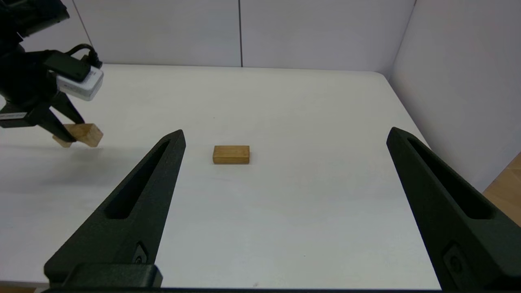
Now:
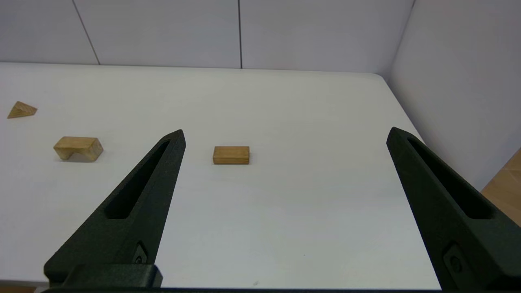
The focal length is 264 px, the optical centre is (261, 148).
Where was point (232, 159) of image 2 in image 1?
[232, 159]
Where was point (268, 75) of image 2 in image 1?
[269, 74]
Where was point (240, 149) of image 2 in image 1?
[240, 148]
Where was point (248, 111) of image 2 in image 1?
[248, 110]
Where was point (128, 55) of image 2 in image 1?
[128, 54]
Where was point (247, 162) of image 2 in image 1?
[247, 162]
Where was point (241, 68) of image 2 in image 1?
[241, 67]
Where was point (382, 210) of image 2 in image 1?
[382, 210]
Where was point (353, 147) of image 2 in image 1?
[353, 147]
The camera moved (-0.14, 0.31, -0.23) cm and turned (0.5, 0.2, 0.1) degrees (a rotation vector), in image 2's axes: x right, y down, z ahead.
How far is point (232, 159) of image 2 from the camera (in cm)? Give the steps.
Match in image 1: (232, 159)
Lens distortion: small
With the camera's turn undone = (232, 159) rotated by (-0.5, -0.2, -0.1) degrees = (231, 161)
Parallax in y = 161 − 159 = 2 px, too small to triangulate
Depth by eye ≈ 39.4 cm
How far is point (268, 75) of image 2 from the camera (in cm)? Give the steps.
Match in image 1: (269, 74)
Lens distortion: small
With the camera's turn undone = (269, 74) rotated by (-0.5, -0.2, -0.1) degrees = (268, 76)
Parallax in y = 76 − 75 = 1 px, too small to triangulate
Depth by eye ≈ 61.1 cm
